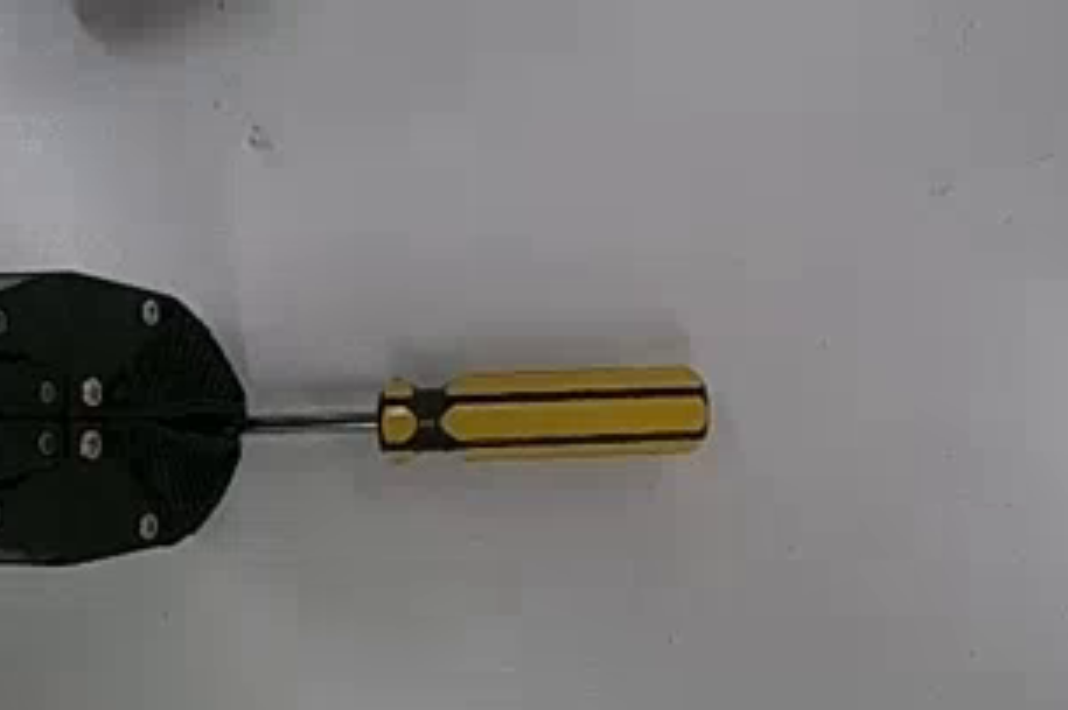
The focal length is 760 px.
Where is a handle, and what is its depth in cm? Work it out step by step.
Location: (562, 414)
Edges: (379, 420), (708, 409)
Size in the image = sqrt((708 - 379)^2 + (420 - 409)^2) = 329 px
Actual size: about 7.5 cm
Depth = focal length * actual size / size in the image = 760 * 7.5 / 329 = 17.3 cm
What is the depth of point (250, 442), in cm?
19.5
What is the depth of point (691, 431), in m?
0.172
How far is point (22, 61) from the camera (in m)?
0.189
